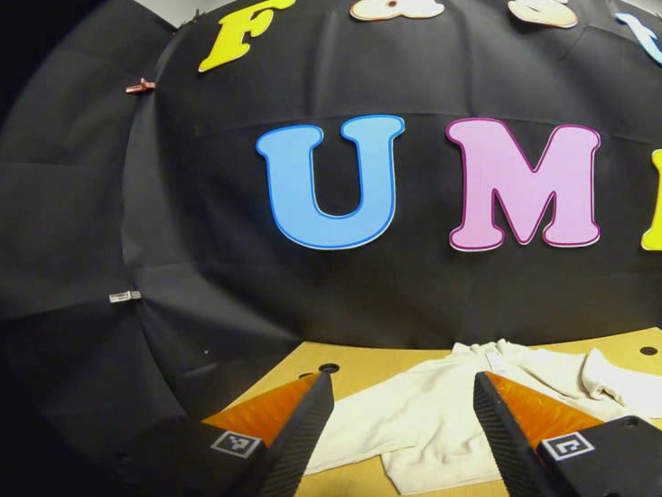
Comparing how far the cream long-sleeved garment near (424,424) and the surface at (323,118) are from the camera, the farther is the surface at (323,118).
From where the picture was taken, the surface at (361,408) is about 474 mm away.
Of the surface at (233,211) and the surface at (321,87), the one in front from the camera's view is the surface at (321,87).
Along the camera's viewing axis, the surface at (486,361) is 535 mm out.
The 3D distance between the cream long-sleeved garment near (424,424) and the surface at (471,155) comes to 567 mm.
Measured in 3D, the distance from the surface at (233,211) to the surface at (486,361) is 725 mm.
